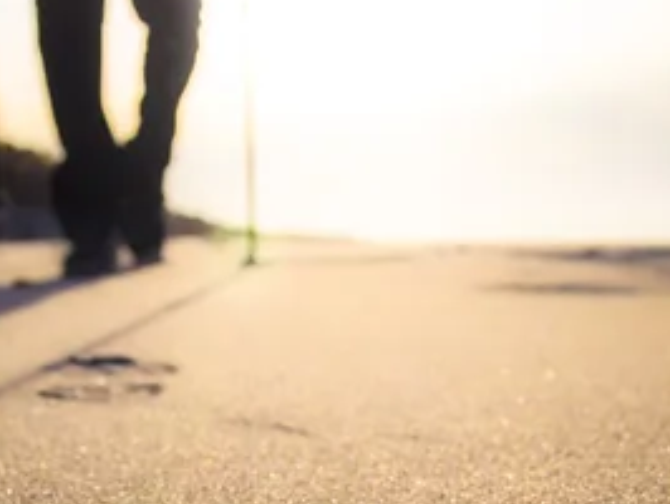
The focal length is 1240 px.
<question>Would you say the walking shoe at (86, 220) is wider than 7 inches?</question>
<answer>nope</answer>
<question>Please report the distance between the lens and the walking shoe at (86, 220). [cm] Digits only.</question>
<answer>214.8</answer>
